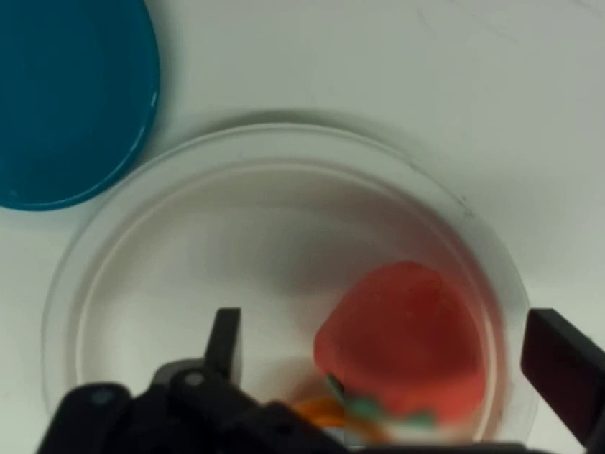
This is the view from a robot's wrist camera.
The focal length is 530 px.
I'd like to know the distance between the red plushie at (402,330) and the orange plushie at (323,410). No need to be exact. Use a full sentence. The orange plushie at (323,410) lies at a distance from the red plushie at (402,330) of about 51 millimeters.
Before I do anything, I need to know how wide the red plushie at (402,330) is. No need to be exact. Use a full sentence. A gripper closing on the red plushie at (402,330) needs an opening of about 56 millimeters.
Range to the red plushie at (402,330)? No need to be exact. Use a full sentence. Seen from the camera, the red plushie at (402,330) lies at a depth of 164 millimeters.
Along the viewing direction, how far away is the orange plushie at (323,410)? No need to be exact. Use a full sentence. The orange plushie at (323,410) is at a depth of 196 millimeters.
